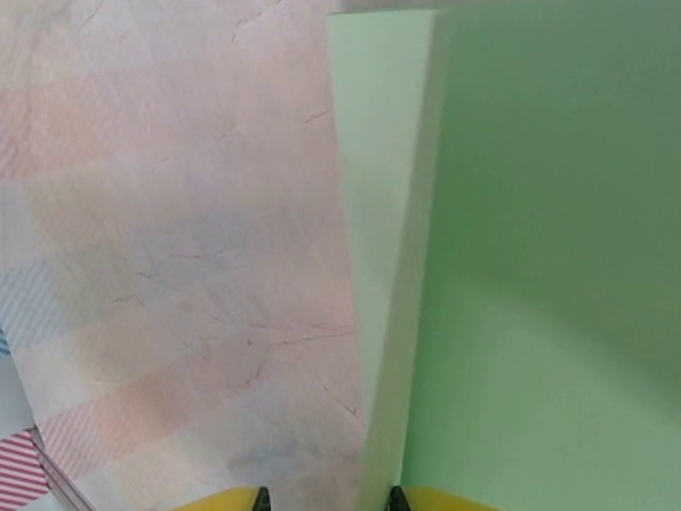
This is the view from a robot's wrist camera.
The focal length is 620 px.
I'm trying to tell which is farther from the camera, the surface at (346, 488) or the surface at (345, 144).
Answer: surface at (346, 488)
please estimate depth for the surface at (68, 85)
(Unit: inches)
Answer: 10.0
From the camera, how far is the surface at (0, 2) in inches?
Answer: 11.1
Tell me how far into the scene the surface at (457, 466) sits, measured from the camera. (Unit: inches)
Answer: 5.4
